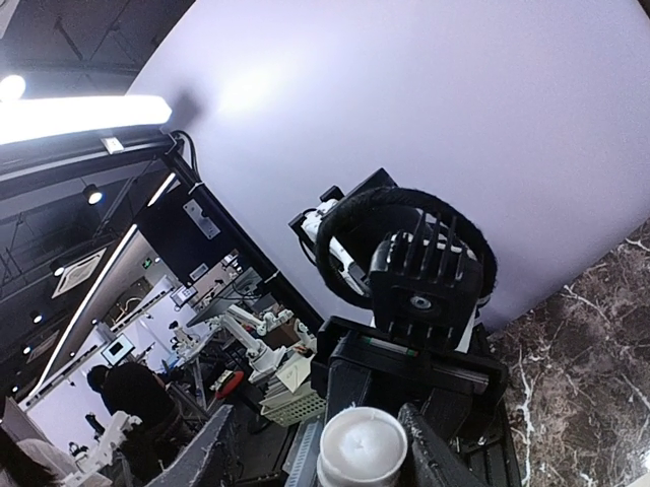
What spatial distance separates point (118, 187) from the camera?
4.013m

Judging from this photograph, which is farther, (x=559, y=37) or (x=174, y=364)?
(x=174, y=364)

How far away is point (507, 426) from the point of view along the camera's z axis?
41.4cm

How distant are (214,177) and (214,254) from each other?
0.227m

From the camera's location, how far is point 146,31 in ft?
8.445

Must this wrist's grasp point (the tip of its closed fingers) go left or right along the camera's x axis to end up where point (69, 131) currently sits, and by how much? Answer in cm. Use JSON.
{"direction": "left", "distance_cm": 35.5}

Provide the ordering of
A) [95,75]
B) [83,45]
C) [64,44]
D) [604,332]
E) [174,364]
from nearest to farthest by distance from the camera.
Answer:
[604,332] → [64,44] → [83,45] → [95,75] → [174,364]

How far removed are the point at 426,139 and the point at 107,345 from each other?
11.184 ft

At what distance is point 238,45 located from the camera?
1.967 ft

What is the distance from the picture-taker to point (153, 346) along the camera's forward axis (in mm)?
3308

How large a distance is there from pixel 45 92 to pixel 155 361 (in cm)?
274.9

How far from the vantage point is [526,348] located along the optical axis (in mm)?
515

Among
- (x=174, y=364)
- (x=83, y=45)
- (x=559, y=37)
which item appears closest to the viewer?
(x=559, y=37)

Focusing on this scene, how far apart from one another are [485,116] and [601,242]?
35.8 centimetres

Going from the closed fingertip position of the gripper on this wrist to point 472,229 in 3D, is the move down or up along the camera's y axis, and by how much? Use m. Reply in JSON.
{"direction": "up", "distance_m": 0.057}

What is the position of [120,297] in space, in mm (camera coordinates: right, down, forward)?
(-2993, 823, 4734)

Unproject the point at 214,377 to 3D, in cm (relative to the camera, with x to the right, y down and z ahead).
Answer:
(-105.3, 140.0, 336.3)

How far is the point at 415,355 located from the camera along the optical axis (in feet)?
0.519

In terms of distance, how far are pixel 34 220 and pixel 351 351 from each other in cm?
449.0

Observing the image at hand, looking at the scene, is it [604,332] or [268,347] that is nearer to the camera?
[604,332]

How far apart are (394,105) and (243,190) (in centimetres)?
34.3

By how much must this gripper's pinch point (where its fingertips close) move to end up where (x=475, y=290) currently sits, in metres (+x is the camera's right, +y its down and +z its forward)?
(0.047, -0.038, 0.001)

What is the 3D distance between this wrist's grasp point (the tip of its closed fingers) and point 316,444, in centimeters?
74.2

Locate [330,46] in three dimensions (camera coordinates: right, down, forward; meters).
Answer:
(0.028, -0.361, 0.565)

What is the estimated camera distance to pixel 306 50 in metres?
0.577

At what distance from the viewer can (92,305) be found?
15.055 ft

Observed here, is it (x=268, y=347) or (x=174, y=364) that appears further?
(x=174, y=364)
